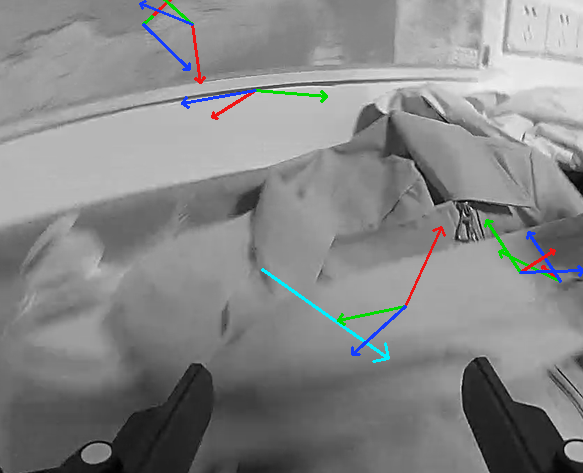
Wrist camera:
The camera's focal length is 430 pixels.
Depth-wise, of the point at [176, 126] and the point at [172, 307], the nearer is the point at [172, 307].
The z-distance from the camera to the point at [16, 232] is 42 centimetres.
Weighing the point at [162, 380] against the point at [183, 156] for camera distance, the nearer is the point at [162, 380].
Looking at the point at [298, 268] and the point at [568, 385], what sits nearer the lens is the point at [568, 385].
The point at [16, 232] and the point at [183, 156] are 22 centimetres apart.
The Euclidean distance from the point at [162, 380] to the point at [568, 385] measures 28 centimetres.
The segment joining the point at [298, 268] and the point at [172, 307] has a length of 11 centimetres.
